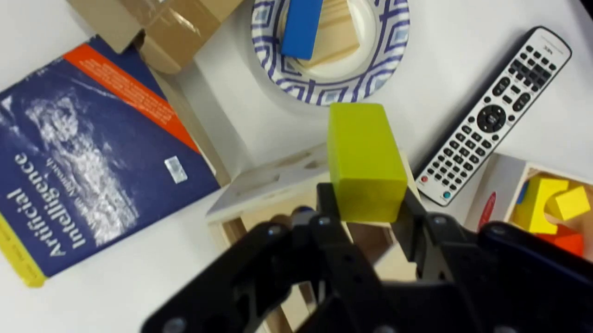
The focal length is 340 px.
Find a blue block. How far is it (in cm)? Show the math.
Location: (299, 30)
Edge pixels: (286, 25), (317, 30)
Size in the image = √((317 − 286)² + (30 − 25)²) = 31 px
Physical size ≈ 2.9 cm
Depth = focal length × physical size / size in the image = 340 × 2.9 / 31 = 31.8 cm
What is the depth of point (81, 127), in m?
0.325
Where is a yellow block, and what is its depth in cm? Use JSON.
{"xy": [567, 205], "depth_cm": 36.4}
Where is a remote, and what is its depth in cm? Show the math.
Location: (534, 63)
Edge pixels: (427, 196), (556, 34)
Size in the image = √((556 − 427)² + (196 − 34)²) = 207 px
Physical size ≈ 20.1 cm
Depth = focal length × physical size / size in the image = 340 × 20.1 / 207 = 33.0 cm
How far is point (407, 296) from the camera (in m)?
0.091
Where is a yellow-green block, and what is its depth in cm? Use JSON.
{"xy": [367, 170], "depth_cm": 14.5}
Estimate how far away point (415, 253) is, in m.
0.134
